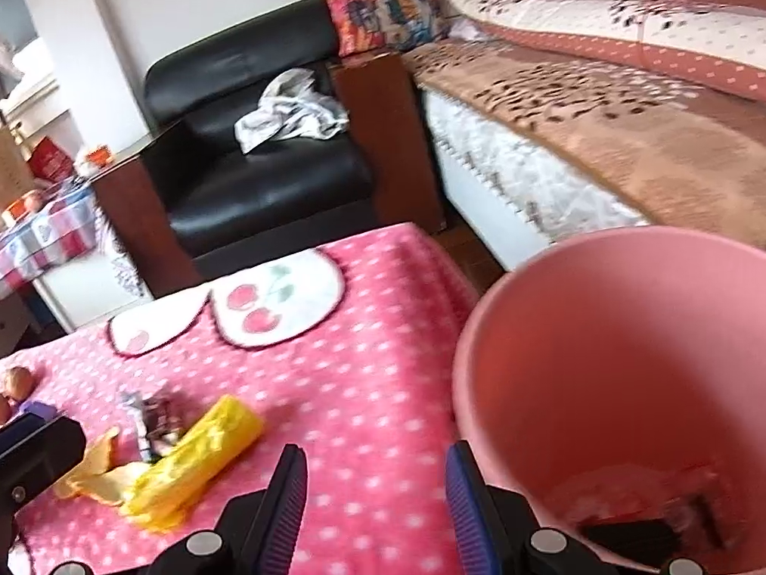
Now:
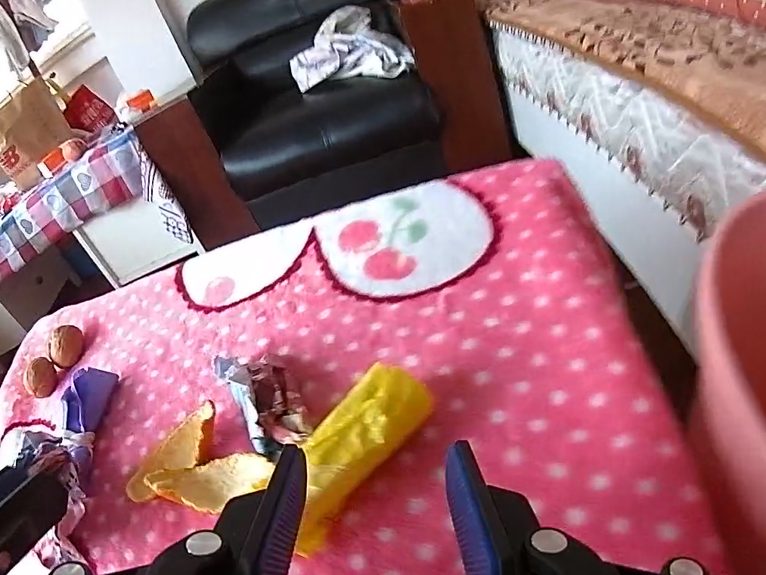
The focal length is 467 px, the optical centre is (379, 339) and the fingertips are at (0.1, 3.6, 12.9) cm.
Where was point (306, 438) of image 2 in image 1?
[174, 448]
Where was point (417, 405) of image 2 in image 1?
[249, 424]
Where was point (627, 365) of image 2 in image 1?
[410, 394]
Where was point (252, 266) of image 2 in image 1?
[163, 321]
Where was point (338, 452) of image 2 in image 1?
[188, 456]
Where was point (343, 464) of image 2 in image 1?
[189, 464]
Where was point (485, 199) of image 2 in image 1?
[341, 263]
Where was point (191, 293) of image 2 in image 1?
[117, 343]
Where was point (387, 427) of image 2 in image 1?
[224, 438]
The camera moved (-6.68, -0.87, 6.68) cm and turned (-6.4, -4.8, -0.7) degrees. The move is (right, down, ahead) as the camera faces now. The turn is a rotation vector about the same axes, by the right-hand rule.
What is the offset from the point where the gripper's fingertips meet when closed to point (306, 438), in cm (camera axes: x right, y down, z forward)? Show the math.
Match in image 1: (174, 448)
Lens distortion: too large to triangulate
Estimated depth ≈ 20.2 cm
Right of the camera = (x − centre x) × depth ÷ focal length = (306 − 379) × 20.2 ÷ 467 = -3.2 cm
Down from the camera = (y − centre y) × depth ÷ focal length = (438 − 339) × 20.2 ÷ 467 = 4.3 cm
Offset = (right, down, depth) − fingertips = (-3.2, 4.3, 20.2) − (0.1, 3.6, 12.9) = (-3.3, 0.7, 7.3) cm
Would closing now pinch that exact spot? no
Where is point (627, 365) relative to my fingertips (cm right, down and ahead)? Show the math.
Match in image 1: (410, 394)
Lens distortion: too large to triangulate
Estimated depth ≈ 17.5 cm
Right of the camera ≈ 10.4 cm
Down from the camera ≈ 1.1 cm
Offset = (right, down, depth) − fingertips = (10.4, 1.1, 17.5) − (0.1, 3.6, 12.9) = (10.3, -2.5, 4.6) cm
Would closing now pinch that exact spot? no
